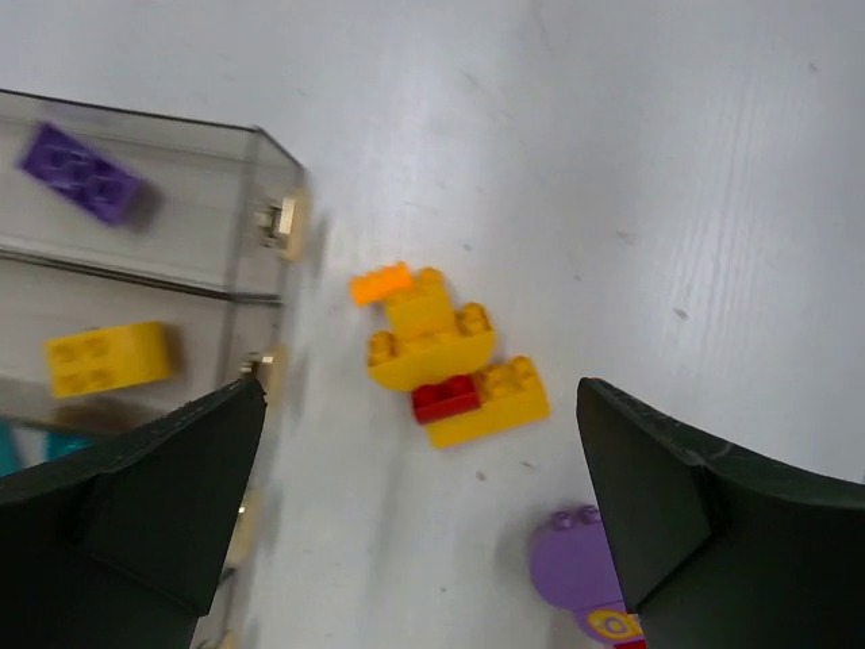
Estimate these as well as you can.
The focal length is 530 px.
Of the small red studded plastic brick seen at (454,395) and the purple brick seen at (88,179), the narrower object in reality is the small red studded plastic brick.
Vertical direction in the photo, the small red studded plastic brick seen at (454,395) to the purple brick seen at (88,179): up.
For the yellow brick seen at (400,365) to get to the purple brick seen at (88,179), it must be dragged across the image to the left.
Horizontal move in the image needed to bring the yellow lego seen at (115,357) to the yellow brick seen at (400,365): right.
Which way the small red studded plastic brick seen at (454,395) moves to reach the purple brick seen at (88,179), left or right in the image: left.
